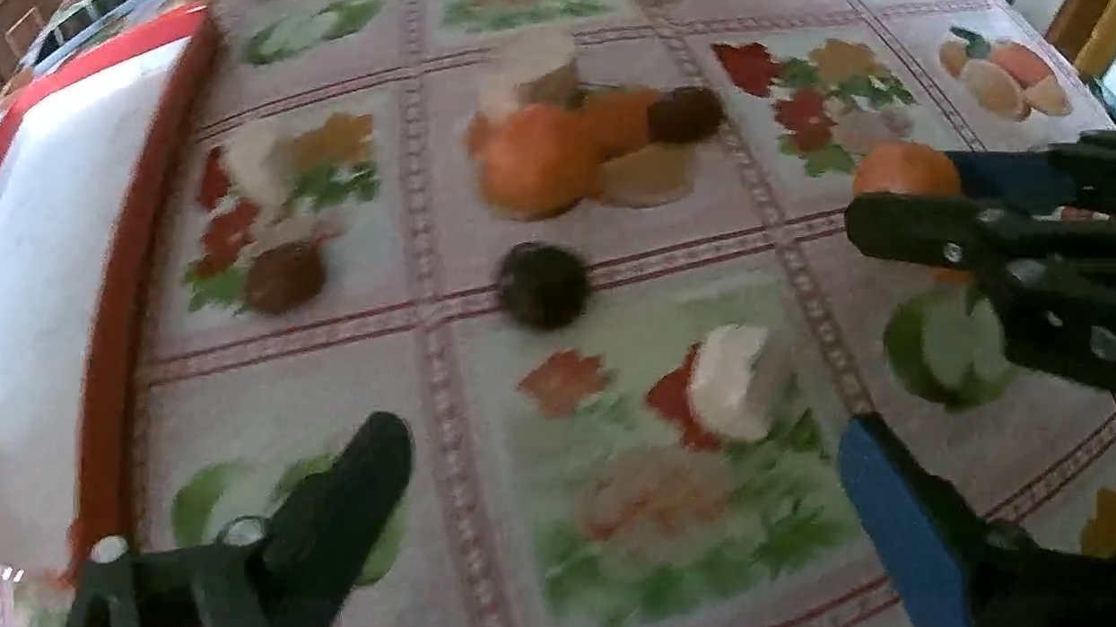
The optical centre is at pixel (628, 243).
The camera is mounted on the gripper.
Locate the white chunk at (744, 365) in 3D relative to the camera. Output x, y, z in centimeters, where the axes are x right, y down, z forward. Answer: 3.0, 2.6, 13.3
